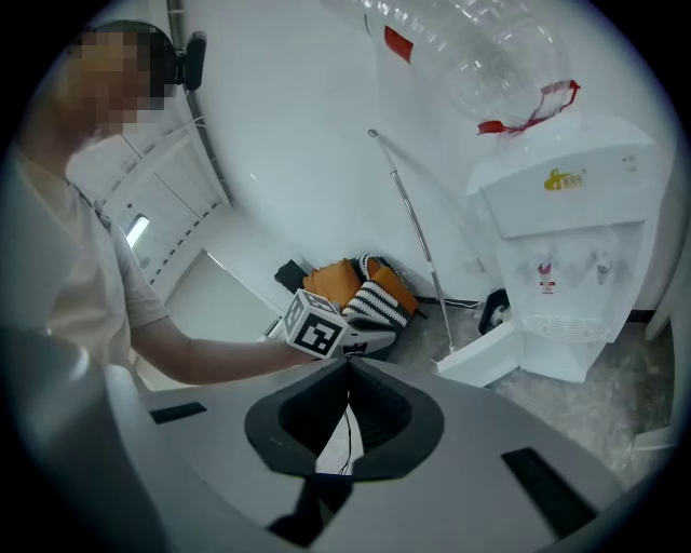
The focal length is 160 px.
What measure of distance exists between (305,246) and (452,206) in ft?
6.229

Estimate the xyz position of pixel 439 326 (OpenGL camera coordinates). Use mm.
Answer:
(628, -331, -1011)

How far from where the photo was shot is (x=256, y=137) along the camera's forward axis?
2.695 ft

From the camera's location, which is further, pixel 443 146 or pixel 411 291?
pixel 411 291

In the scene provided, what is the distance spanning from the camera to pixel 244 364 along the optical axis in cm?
23.3

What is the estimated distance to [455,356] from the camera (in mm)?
463

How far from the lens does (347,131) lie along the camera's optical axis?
511mm

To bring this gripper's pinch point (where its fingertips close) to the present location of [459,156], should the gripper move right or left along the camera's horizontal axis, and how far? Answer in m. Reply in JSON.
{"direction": "right", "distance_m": 0.335}

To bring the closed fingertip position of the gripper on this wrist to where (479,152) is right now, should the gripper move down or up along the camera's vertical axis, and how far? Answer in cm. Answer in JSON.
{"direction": "up", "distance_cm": 40.3}

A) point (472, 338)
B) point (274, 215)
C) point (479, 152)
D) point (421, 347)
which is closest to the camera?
point (479, 152)

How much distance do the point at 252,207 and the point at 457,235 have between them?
2.734 m

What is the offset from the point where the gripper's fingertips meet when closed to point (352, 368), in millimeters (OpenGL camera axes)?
(10, -5, 10)

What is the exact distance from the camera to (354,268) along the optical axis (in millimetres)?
1134

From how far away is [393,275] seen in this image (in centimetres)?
101.2

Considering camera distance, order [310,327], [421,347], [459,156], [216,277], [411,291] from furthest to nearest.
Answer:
[216,277] > [411,291] > [421,347] > [459,156] > [310,327]

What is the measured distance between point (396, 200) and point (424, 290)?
69.7 cm

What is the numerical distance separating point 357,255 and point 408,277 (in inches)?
17.72

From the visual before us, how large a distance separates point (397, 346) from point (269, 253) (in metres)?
2.774

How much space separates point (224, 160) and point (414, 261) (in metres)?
2.345

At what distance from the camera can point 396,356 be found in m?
1.105

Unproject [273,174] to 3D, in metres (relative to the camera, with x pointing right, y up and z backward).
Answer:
(-0.588, 0.822, -1.098)

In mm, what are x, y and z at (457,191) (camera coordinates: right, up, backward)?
(369, 294, -456)

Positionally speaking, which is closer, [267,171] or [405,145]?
[405,145]

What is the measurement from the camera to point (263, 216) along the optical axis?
221.1 cm

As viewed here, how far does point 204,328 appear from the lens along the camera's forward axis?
2.634 meters

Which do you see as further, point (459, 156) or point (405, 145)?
point (405, 145)

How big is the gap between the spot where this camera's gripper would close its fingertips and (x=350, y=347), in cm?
14.8
